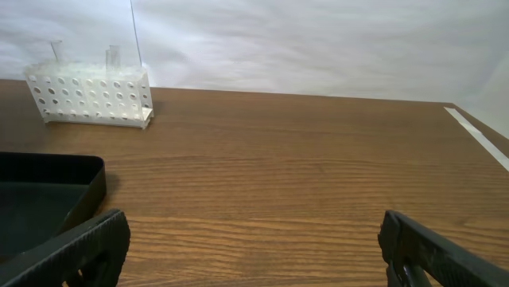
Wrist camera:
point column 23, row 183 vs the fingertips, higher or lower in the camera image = higher
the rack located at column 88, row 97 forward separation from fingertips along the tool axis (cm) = 33.4
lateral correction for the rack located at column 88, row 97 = left
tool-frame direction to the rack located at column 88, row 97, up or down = down
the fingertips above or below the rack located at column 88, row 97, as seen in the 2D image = below
